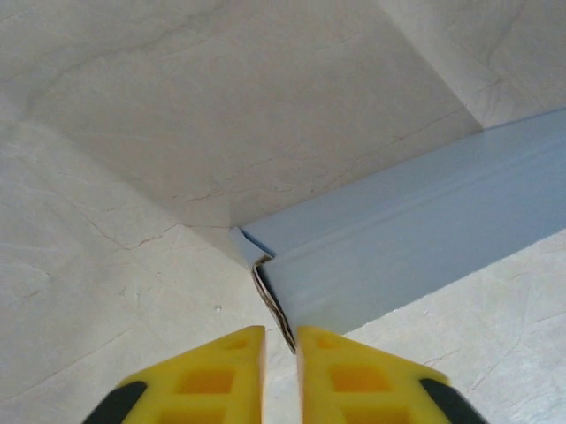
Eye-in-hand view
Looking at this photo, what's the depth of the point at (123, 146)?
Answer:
Approximately 219 mm.
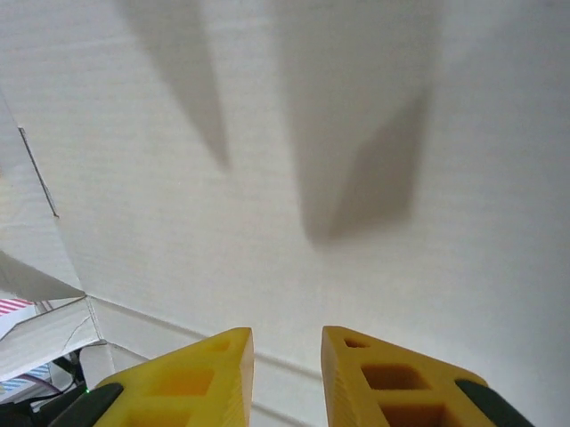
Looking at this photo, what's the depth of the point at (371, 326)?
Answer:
Approximately 144 mm.
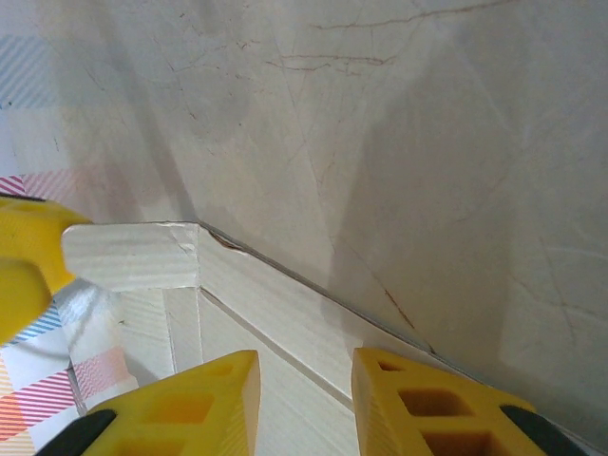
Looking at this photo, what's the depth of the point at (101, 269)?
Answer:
Approximately 139 mm.
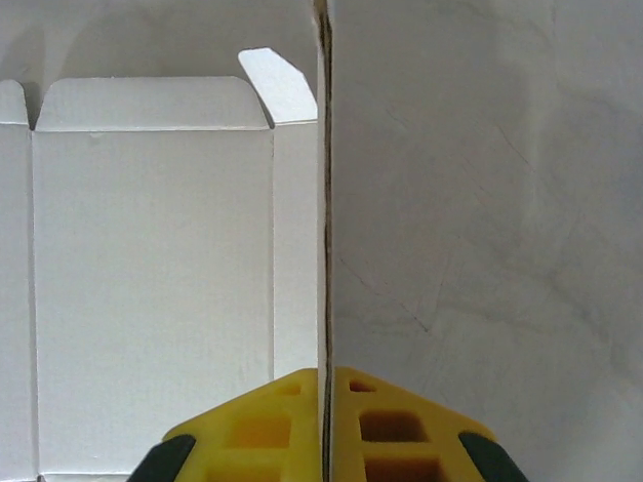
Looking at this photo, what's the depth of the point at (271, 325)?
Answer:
Approximately 225 mm.
